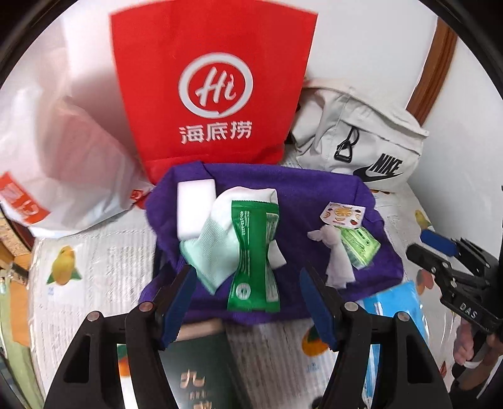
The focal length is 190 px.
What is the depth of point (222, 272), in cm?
20.0
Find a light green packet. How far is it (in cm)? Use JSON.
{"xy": [362, 249], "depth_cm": 23.9}
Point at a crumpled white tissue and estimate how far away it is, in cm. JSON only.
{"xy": [336, 261], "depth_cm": 23.2}
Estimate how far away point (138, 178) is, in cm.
27.2
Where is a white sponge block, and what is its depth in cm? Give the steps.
Location: (195, 204)
Edges: (176, 209), (211, 209)
Apparent span = 211 − 176 = 35 px
Real span ≈ 4.3 cm
Distance from the camera = focal length × real span / apparent span = 190 × 4.3 / 35 = 23.3 cm
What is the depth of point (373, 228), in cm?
26.9
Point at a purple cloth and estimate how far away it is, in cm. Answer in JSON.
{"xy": [283, 189], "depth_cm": 30.5}
